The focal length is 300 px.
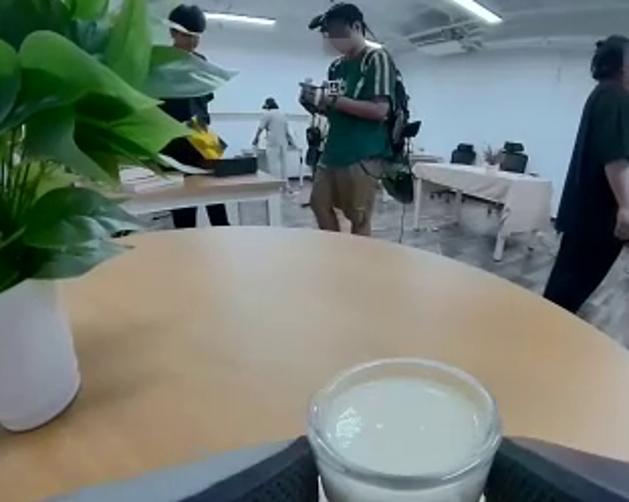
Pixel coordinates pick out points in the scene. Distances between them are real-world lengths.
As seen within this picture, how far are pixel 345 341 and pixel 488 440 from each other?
7.76 inches

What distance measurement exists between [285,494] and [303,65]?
6.727m

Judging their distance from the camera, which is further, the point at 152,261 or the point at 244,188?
the point at 244,188

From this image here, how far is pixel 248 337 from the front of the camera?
0.269 m

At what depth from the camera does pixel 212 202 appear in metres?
1.217

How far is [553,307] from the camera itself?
0.282m

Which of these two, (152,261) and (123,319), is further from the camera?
(152,261)

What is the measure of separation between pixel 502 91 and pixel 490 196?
3309 mm

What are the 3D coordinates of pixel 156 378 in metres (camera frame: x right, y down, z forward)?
(-0.126, 0.093, 0.222)

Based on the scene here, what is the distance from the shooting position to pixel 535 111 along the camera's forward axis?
3.786 metres

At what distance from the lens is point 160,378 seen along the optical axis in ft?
0.726

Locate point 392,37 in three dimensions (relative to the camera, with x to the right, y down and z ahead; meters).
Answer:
(1.322, -4.399, 5.511)

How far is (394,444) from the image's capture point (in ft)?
0.222

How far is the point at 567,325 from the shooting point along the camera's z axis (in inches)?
9.61

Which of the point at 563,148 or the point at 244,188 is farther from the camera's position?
the point at 563,148

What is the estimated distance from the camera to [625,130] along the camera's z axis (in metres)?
0.703

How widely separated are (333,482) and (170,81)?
0.723 ft

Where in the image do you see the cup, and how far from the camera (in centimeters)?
[404, 484], 5.7 centimeters
